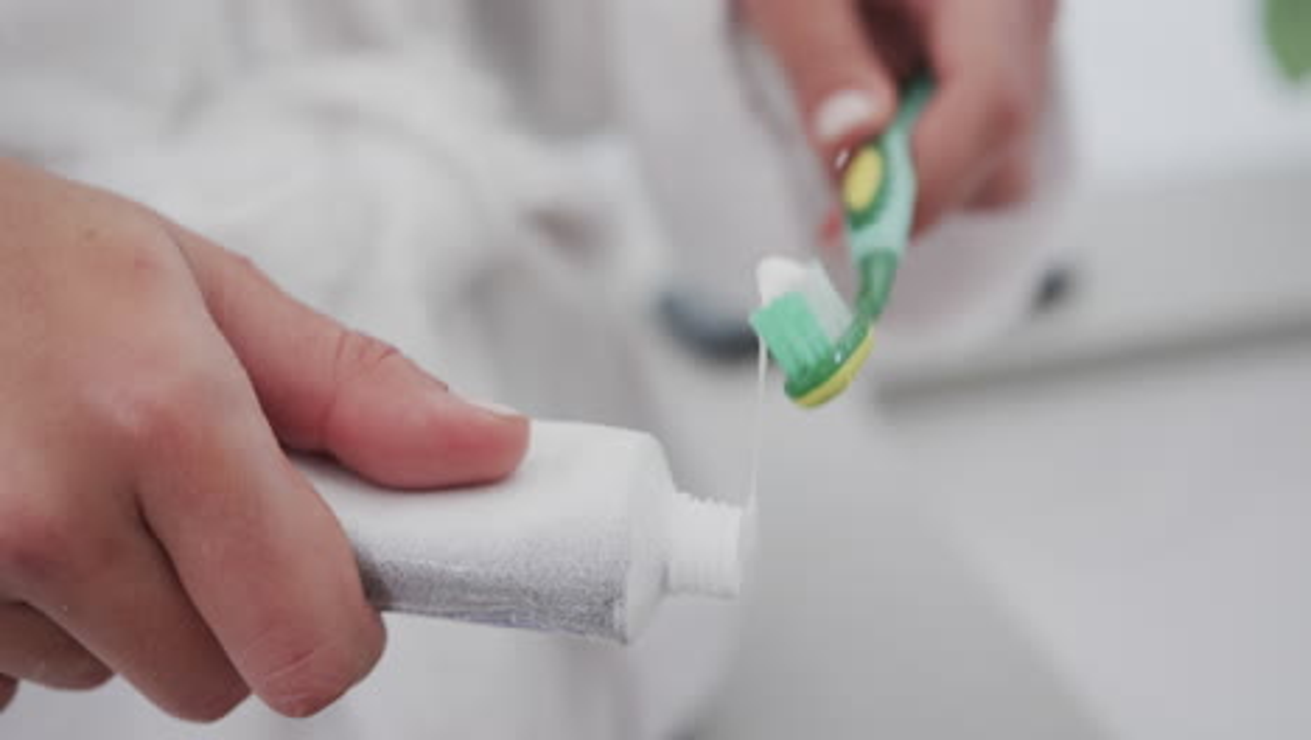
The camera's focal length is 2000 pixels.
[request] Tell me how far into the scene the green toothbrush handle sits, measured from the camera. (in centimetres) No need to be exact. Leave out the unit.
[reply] 53
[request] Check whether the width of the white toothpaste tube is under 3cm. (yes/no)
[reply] no
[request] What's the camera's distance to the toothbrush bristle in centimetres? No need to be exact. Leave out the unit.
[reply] 44
